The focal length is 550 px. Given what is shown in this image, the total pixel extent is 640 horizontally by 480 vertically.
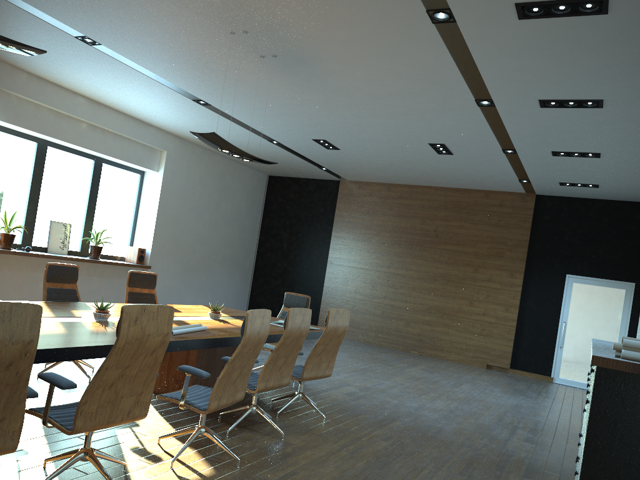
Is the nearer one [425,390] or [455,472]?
[455,472]

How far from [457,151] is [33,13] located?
6.14 m

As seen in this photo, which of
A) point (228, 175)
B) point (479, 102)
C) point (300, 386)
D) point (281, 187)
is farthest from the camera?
point (281, 187)

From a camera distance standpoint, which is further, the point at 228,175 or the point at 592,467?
the point at 228,175

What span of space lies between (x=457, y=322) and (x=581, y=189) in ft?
11.7

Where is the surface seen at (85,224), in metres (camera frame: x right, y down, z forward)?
(-4.27, -0.75, 10.09)

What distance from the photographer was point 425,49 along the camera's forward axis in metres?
5.29

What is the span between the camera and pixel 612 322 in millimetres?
10612

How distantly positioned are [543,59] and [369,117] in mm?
3015

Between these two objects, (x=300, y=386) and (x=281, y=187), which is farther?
(x=281, y=187)

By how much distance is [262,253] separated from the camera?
1419 centimetres

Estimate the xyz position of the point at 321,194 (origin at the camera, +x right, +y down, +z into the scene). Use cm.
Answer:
(4, -175, 1358)

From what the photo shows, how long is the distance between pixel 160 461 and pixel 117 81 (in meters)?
6.06

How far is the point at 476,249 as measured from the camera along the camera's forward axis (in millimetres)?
11730

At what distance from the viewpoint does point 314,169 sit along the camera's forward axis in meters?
12.5

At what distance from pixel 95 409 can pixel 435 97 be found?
17.1 feet

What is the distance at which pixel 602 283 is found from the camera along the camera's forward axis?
35.2ft

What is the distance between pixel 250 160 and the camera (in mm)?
5964

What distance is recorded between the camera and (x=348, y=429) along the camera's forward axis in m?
5.33

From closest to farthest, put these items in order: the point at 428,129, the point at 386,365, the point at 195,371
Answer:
the point at 195,371 → the point at 428,129 → the point at 386,365

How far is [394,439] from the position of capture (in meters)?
5.23

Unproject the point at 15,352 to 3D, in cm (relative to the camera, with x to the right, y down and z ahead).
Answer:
(-132, 38, 240)

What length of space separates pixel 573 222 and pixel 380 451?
810cm
